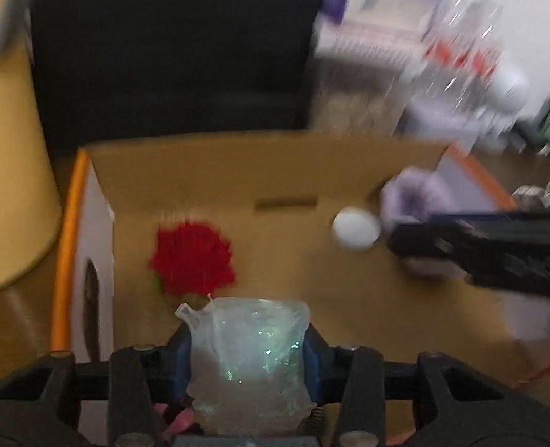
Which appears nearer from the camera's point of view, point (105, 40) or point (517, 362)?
point (517, 362)

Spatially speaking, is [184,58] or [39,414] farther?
[184,58]

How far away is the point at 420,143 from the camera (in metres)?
0.323

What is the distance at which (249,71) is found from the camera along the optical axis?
327mm

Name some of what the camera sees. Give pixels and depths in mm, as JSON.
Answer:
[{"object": "bottles", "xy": [464, 43], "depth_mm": 418}, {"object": "glittery packet", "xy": [251, 366], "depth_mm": 123}]

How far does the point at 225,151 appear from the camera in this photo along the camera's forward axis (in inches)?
10.77

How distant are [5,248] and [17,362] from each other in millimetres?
76

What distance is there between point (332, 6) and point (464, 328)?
0.278 metres

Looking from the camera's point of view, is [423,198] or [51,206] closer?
[51,206]

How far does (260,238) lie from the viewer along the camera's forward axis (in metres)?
0.296

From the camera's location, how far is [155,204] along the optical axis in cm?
28.6

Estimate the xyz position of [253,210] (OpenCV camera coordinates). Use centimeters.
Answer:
(-1.7, -1.0, 31.6)

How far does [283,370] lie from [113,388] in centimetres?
6.4

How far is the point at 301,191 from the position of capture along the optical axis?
32.1cm

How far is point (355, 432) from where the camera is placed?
6.3 centimetres

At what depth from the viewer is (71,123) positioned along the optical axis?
1.032 ft

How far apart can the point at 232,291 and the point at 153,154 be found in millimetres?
111

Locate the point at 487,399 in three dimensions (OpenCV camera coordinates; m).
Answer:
(0.051, 0.040, 0.074)
